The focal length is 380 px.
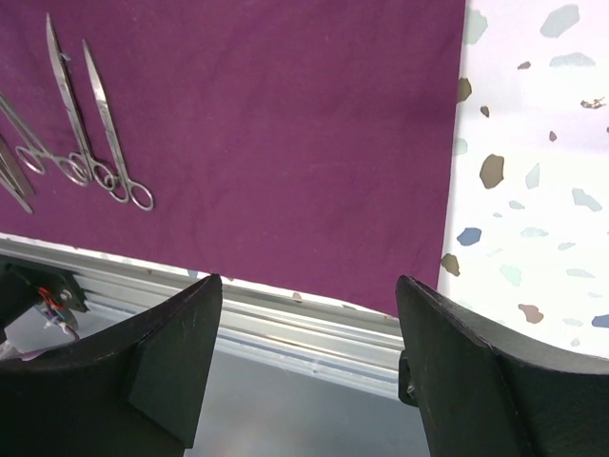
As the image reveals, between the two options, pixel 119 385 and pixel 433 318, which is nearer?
pixel 119 385

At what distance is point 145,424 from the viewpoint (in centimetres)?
7.9

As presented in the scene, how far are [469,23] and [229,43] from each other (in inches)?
5.05

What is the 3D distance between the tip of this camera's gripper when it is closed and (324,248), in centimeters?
13.0

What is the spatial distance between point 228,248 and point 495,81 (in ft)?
0.751

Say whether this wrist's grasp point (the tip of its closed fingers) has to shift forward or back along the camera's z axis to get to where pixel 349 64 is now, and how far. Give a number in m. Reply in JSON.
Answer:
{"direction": "forward", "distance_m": 0.047}

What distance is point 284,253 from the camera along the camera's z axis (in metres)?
0.298

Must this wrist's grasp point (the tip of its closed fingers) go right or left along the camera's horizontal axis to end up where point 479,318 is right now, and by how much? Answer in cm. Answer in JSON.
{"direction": "right", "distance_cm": 4.4}

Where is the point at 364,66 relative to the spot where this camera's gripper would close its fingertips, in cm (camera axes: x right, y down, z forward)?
(2.9, -10.6, 4.5)

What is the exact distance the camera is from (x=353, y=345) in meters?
0.336

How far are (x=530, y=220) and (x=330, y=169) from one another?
0.120 metres

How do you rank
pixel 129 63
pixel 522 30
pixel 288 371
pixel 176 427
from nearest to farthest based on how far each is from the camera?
pixel 176 427, pixel 522 30, pixel 129 63, pixel 288 371

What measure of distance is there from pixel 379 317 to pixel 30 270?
456mm

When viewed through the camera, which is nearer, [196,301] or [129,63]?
[196,301]

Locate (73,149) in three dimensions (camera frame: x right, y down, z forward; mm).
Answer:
(-207, -73, 322)

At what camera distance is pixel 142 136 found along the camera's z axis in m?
0.282

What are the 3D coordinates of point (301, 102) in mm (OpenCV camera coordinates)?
(-7, -77, 219)

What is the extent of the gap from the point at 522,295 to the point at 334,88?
0.177m

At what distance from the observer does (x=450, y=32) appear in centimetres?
17.2

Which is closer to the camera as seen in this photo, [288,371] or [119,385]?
[119,385]

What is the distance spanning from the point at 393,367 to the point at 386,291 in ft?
0.316

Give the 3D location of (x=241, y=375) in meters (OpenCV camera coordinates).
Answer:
(-0.085, 0.169, 0.448)

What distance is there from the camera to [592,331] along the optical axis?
23.8 cm

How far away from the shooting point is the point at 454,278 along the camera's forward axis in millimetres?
254

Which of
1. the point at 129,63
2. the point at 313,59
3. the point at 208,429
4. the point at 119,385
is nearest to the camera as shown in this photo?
the point at 119,385

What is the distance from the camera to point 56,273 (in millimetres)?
460

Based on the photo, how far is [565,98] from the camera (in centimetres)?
17.1
